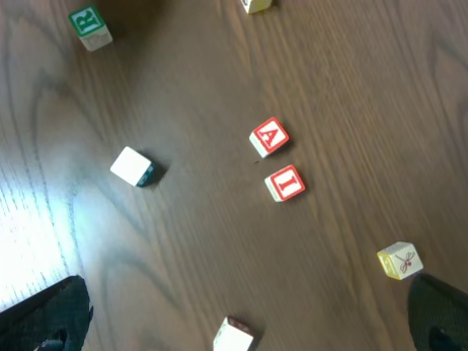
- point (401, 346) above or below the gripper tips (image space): below
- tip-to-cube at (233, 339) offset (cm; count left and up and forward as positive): [1.1, -20.9, 16.0]
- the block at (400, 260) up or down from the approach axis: down
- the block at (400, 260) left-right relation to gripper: right
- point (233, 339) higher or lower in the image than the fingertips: lower
